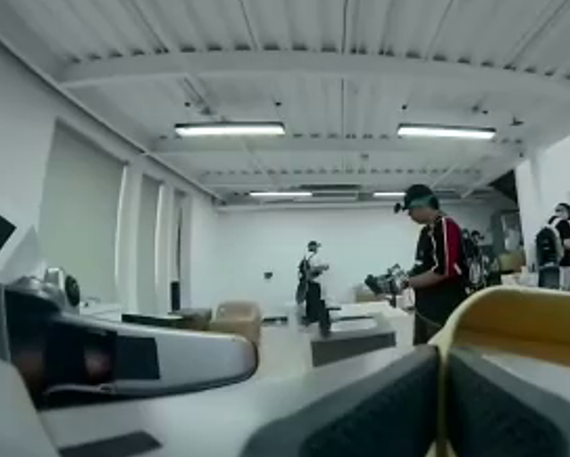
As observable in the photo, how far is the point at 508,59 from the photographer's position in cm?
198.7

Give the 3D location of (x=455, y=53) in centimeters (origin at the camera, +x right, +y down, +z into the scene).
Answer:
(128.0, -146.2, 208.7)

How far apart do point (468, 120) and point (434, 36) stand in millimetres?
1647

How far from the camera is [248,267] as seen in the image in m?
5.821

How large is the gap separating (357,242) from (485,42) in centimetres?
393.0

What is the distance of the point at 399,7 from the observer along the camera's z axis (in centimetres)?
176.1

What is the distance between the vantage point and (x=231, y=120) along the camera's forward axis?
3.870 m

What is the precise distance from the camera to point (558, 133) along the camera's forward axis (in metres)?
2.684

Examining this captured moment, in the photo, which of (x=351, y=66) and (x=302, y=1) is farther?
(x=351, y=66)

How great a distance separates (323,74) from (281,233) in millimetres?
3568

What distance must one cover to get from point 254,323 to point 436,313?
3783 millimetres

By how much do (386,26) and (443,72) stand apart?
67.2cm

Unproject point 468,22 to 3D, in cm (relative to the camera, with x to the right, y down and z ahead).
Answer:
(117.3, -150.8, 170.8)

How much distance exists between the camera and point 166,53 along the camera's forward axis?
265.5 centimetres

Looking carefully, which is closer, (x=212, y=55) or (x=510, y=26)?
(x=510, y=26)

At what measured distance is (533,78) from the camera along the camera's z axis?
2042 mm

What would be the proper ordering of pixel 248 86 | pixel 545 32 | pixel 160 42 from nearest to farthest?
pixel 545 32 < pixel 160 42 < pixel 248 86

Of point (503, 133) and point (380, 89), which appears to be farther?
point (503, 133)

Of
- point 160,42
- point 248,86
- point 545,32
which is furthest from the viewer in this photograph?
point 248,86

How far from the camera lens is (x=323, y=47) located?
235.2 cm

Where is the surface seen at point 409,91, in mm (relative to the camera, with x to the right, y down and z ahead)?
(1142, -1375, 2797)

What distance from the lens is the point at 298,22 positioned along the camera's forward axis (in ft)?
6.894

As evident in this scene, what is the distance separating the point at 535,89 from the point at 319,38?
79.45 inches
